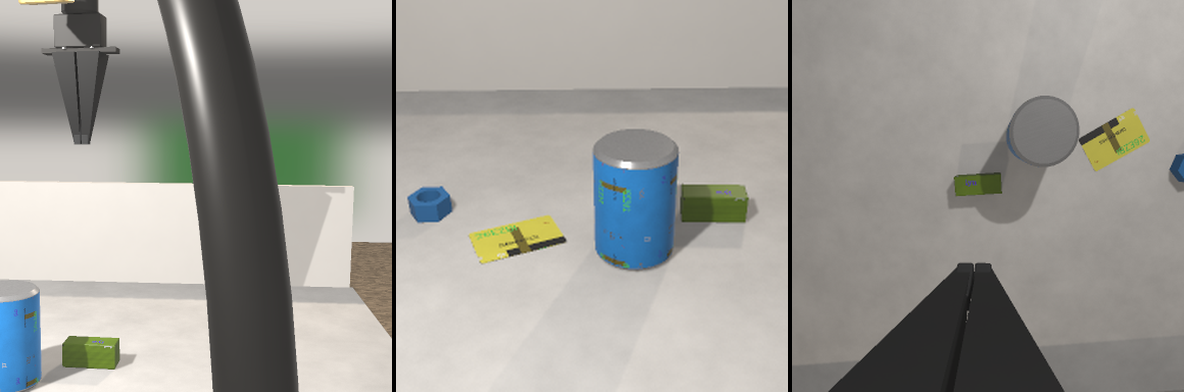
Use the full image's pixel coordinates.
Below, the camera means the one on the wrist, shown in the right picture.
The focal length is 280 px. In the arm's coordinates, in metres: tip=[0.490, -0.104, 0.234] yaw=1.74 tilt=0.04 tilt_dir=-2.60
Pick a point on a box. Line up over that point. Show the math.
Box: pixel (977, 184)
Spot straight below the gripper: (988, 193)
Error right in the image: about -0.013 m
Error up in the image: about 0.016 m
Image right, in the arm's axes = (cos(yaw), sin(yaw)) = (cos(1.74), sin(1.74)) = (-0.168, 0.986)
Image up, in the arm's axes = (-sin(yaw), cos(yaw)) = (-0.986, -0.168)
Move = error right * image right + error up * image up = -0.013 * (-0.168, 0.986) + 0.016 * (-0.986, -0.168) = (-0.014, -0.016) m
New position = tip + move = (0.490, -0.104) + (-0.014, -0.016) = (0.476, -0.120) m
Distance to move = sqrt((-0.014)^2 + (-0.016)^2) = 0.021 m
Lined up already (within 0.02 m)? 0.021 >= 0.02, so no
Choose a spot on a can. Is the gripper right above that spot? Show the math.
Can: pixel (1043, 131)
Spot straight below the gripper: (988, 193)
Error right in the image: about 0.060 m
Error up in the image: about 0.082 m
Image right, in the arm's axes = (cos(yaw), sin(yaw)) = (cos(1.74), sin(1.74)) = (-0.168, 0.986)
Image up, in the arm's axes = (-sin(yaw), cos(yaw)) = (-0.986, -0.168)
Move = error right * image right + error up * image up = 0.060 * (-0.168, 0.986) + 0.082 * (-0.986, -0.168) = (-0.091, 0.045) m
New position = tip + move = (0.490, -0.104) + (-0.091, 0.045) = (0.399, -0.059) m
Distance to move = sqrt((-0.091)^2 + 0.045^2) = 0.102 m
Lined up (within 0.02 m)? 0.102 >= 0.02, so no
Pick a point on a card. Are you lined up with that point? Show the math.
Card: pixel (1114, 139)
Spot straight below the gripper: (988, 193)
Error right in the image: about 0.179 m
Error up in the image: about 0.077 m
Image right, in the arm's axes = (cos(yaw), sin(yaw)) = (cos(1.74), sin(1.74)) = (-0.168, 0.986)
Image up, in the arm's axes = (-sin(yaw), cos(yaw)) = (-0.986, -0.168)
Move = error right * image right + error up * image up = 0.179 * (-0.168, 0.986) + 0.077 * (-0.986, -0.168) = (-0.106, 0.164) m
New position = tip + move = (0.490, -0.104) + (-0.106, 0.164) = (0.384, 0.060) m
Distance to move = sqrt((-0.106)^2 + 0.164^2) = 0.195 m
Lined up (within 0.02 m)? 0.195 >= 0.02, so no
